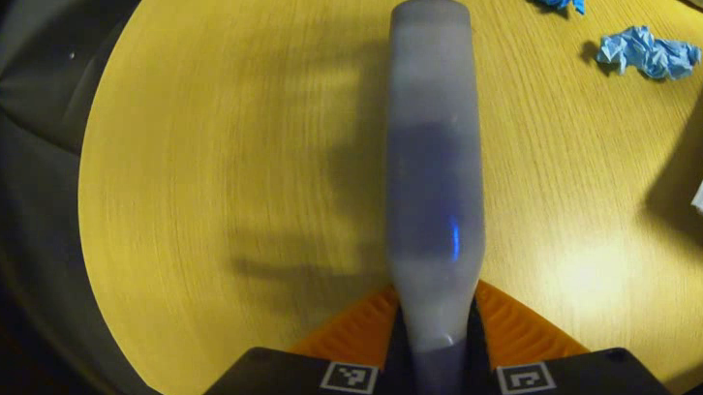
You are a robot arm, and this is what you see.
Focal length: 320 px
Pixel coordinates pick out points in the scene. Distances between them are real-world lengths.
the spot at [510, 132] distance from the spot at [517, 181] - 3.2 cm
the spot at [336, 203] depth (from camera) - 17.0 cm
closest between the spot at [259, 209] and the spot at [549, 167] - the spot at [549, 167]
the spot at [510, 132] depth estimate - 14.7 cm
distance camera to the spot at [517, 181] - 14.5 cm
